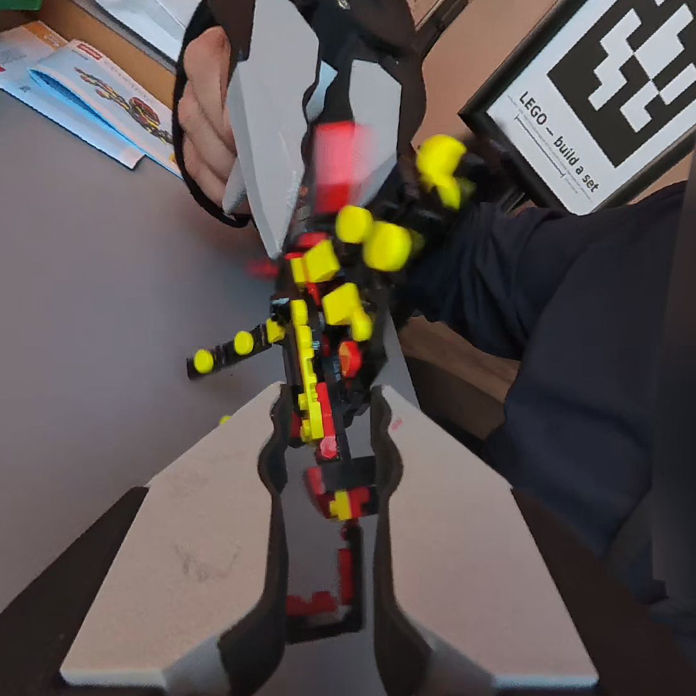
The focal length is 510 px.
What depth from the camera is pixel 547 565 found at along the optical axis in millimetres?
75

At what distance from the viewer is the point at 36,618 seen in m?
0.063

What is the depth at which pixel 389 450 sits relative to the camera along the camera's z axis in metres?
0.103

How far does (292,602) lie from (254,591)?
0.214ft

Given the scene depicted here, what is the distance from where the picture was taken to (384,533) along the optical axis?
0.080m

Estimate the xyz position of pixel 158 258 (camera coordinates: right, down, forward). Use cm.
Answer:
(-10.3, -4.5, 28.6)

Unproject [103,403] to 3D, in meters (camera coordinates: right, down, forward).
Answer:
(-0.093, 0.023, 0.190)

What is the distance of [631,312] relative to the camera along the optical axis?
34.0cm

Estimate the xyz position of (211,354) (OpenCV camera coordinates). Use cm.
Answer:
(-4.9, 0.4, 18.1)

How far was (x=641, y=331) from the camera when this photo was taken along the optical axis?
32.8 centimetres

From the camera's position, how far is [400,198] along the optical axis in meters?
0.113

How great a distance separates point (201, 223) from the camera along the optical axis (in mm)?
346

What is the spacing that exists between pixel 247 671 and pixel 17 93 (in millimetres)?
353

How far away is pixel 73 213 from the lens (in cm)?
26.7
